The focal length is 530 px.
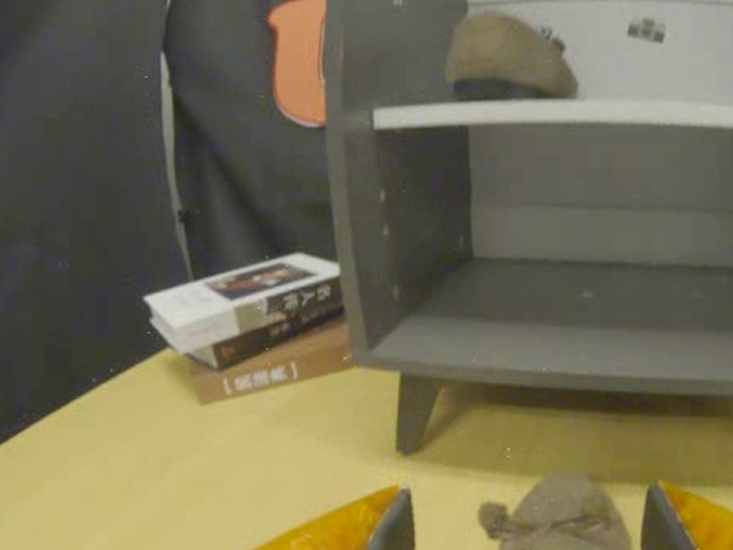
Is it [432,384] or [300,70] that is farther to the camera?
[300,70]

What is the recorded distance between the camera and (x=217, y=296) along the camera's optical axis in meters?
0.69

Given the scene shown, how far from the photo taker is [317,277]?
726 mm

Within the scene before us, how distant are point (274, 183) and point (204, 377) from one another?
0.44 m

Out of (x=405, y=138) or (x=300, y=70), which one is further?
(x=300, y=70)

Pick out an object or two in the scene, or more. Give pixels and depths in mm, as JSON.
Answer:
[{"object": "table", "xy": [120, 510], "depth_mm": 433}, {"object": "shoe cabinet", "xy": [593, 76], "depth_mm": 518}]

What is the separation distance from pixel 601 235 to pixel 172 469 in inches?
22.98

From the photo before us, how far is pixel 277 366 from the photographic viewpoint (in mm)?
661

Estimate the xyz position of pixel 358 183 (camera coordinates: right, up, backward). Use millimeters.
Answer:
(-9, 82, -415)

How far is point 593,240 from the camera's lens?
1.999ft

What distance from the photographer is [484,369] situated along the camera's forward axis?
38.8 cm

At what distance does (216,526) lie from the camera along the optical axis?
0.41 meters

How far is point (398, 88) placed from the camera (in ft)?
1.45

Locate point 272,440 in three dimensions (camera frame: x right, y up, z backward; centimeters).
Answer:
(-10.9, -19.7, -53.9)

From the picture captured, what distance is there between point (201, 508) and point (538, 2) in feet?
2.29

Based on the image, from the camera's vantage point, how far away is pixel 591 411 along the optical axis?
492 mm

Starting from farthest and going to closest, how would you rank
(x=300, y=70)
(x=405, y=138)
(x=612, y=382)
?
(x=300, y=70) > (x=405, y=138) > (x=612, y=382)

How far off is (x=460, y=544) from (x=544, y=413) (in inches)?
8.33
